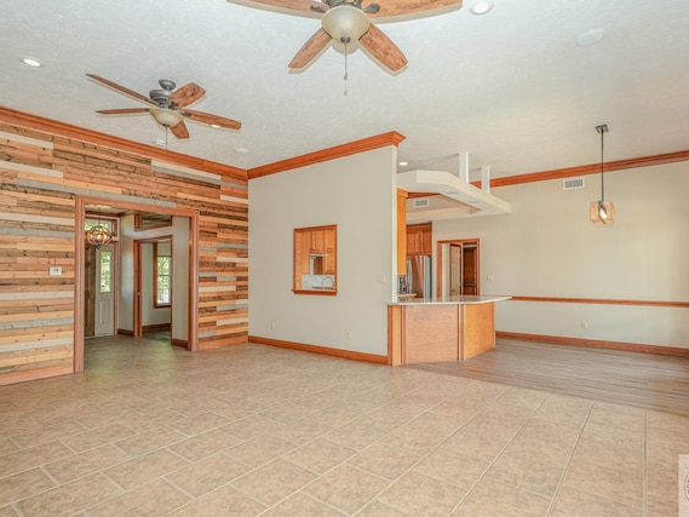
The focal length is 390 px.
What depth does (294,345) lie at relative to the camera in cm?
639

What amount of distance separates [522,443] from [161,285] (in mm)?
8555

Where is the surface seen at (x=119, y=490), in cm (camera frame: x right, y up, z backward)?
(-132, -137, -232)

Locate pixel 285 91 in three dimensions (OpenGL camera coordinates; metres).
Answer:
(-0.60, 1.71, -3.98)

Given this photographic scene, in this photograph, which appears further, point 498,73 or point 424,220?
point 424,220

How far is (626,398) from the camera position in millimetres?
3755

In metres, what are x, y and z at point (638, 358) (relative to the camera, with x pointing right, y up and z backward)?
(4.32, -1.47, -5.47)

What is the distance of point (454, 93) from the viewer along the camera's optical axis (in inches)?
155

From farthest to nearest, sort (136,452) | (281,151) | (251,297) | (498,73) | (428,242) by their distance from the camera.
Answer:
(428,242) > (251,297) > (281,151) > (498,73) > (136,452)

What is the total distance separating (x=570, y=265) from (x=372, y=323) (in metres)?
3.91

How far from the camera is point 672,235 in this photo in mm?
5777

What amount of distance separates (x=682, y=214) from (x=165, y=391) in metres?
7.58

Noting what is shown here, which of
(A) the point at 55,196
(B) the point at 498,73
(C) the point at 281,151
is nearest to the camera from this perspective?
(B) the point at 498,73

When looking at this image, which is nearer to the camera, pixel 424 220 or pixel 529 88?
pixel 529 88

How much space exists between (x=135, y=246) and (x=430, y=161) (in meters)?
6.45

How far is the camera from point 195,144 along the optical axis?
225 inches

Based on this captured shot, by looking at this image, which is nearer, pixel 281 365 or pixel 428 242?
pixel 281 365

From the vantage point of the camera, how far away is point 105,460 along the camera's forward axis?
106 inches

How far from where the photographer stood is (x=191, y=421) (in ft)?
11.1

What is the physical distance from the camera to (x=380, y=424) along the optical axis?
3238 millimetres

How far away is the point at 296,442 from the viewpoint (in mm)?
2919

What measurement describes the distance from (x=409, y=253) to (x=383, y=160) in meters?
3.88

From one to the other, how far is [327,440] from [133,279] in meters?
7.07
